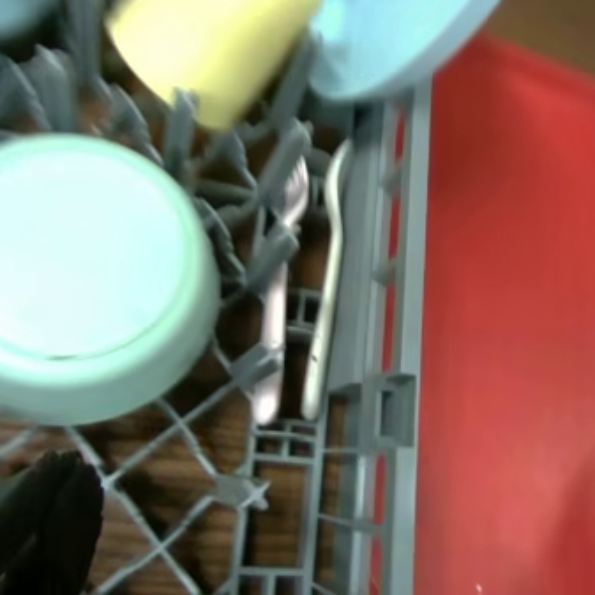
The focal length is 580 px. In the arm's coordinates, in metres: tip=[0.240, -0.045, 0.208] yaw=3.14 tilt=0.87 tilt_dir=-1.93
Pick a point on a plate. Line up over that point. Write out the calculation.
Plate: at (410, 23)
Going straight down, the gripper lands at: (232, 479)
Gap right in the picture ≈ 0.060 m
Gap up in the picture ≈ 0.208 m
Picture right, in the arm's axes = (cos(yaw), sin(yaw)) = (cos(3.14), sin(3.14)) = (-1.000, 0.002)
Picture up, in the arm's axes = (-sin(yaw), cos(yaw)) = (-0.002, -1.000)
Move = gap right × picture right + gap up × picture up = 0.060 × (-1.000, 0.002) + 0.208 × (-0.002, -1.000) = (-0.060, -0.208) m
New position = tip + move = (0.240, -0.045) + (-0.060, -0.208) = (0.180, -0.253) m
Distance to move = √((-0.060)² + (-0.208)²) = 0.216 m
Already lined up (within 0.02 m)? 0.216 ≥ 0.02, so no
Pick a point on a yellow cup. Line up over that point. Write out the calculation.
Yellow cup: at (216, 30)
Going straight down, the gripper lands at: (232, 479)
Gap right in the picture ≈ -0.027 m
Gap up in the picture ≈ 0.190 m
Picture right, in the arm's axes = (cos(yaw), sin(yaw)) = (cos(3.14), sin(3.14)) = (-1.000, 0.002)
Picture up, in the arm's axes = (-sin(yaw), cos(yaw)) = (-0.002, -1.000)
Move = gap right × picture right + gap up × picture up = -0.027 × (-1.000, 0.002) + 0.190 × (-0.002, -1.000) = (0.027, -0.190) m
New position = tip + move = (0.240, -0.045) + (0.027, -0.190) = (0.267, -0.235) m
Distance to move = √(0.027² + (-0.190)²) = 0.192 m
Already lined up (within 0.02 m)? 0.192 ≥ 0.02, so no
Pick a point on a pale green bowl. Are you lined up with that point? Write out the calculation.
Pale green bowl: at (57, 278)
Going straight down, the gripper lands at: (232, 479)
Gap right in the picture ≈ -0.069 m
Gap up in the picture ≈ 0.066 m
Picture right, in the arm's axes = (cos(yaw), sin(yaw)) = (cos(3.14), sin(3.14)) = (-1.000, 0.002)
Picture up, in the arm's axes = (-sin(yaw), cos(yaw)) = (-0.002, -1.000)
Move = gap right × picture right + gap up × picture up = -0.069 × (-1.000, 0.002) + 0.066 × (-0.002, -1.000) = (0.069, -0.066) m
New position = tip + move = (0.240, -0.045) + (0.069, -0.066) = (0.309, -0.111) m
Distance to move = √(0.069² + (-0.066)²) = 0.095 m
Lined up (within 0.02 m)? 0.095 ≥ 0.02, so no
